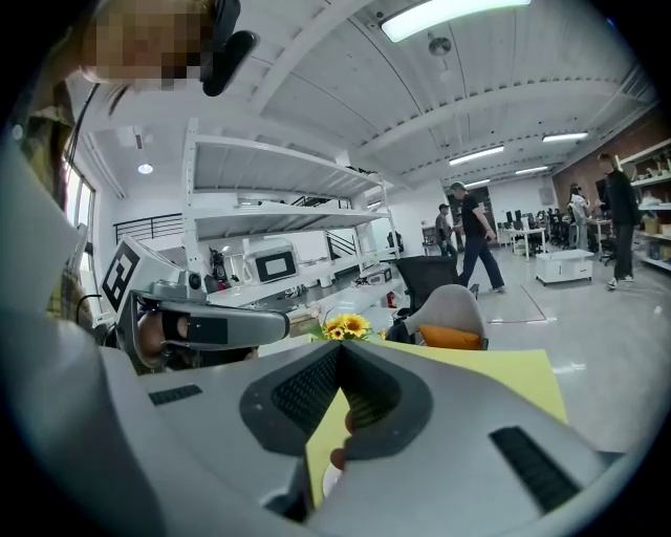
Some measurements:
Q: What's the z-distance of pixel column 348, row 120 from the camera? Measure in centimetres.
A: 179.2
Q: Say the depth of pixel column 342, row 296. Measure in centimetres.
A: 174.2
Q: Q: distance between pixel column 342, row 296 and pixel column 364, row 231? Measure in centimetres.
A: 104.8
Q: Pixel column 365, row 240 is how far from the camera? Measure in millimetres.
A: 2284
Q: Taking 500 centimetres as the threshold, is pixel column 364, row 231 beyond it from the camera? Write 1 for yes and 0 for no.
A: 0
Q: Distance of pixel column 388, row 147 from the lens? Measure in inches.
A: 102.2
